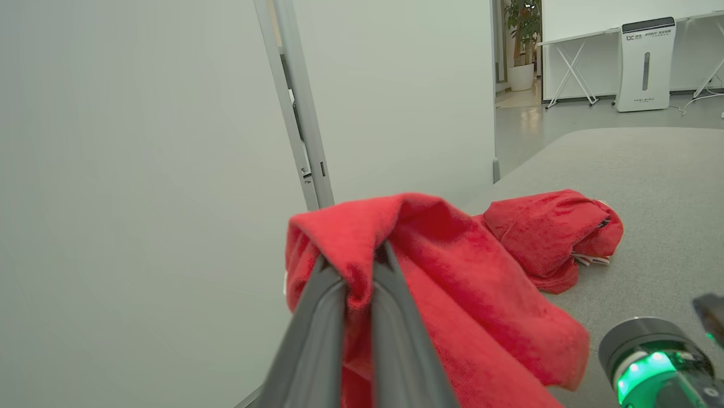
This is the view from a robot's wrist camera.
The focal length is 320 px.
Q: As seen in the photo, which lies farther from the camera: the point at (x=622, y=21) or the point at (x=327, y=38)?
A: When the point at (x=622, y=21) and the point at (x=327, y=38) are compared by camera distance, the farther is the point at (x=622, y=21).
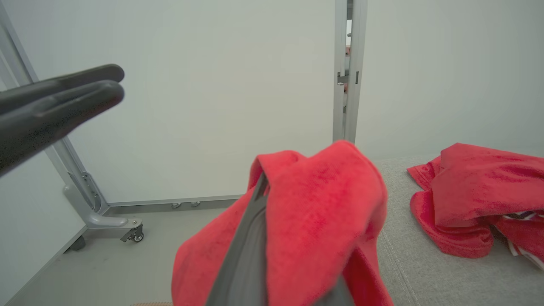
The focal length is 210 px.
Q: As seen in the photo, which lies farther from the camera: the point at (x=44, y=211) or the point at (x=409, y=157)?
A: When the point at (x=44, y=211) and the point at (x=409, y=157) are compared by camera distance, the farther is the point at (x=44, y=211).
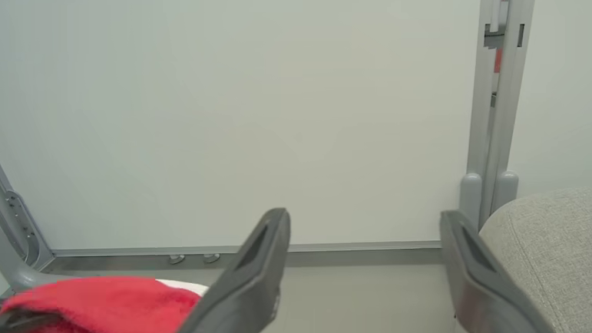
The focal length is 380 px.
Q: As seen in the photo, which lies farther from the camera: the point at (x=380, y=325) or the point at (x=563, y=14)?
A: When the point at (x=380, y=325) and the point at (x=563, y=14) are compared by camera distance, the farther is the point at (x=380, y=325).
